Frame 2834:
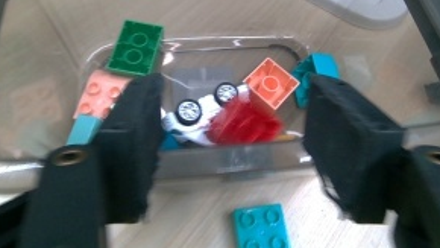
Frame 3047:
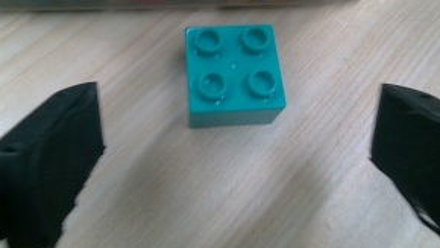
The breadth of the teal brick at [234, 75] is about 3 centimeters.
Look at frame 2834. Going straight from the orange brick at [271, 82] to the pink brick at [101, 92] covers 13 centimeters.
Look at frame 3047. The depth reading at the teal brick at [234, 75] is 11 centimeters.
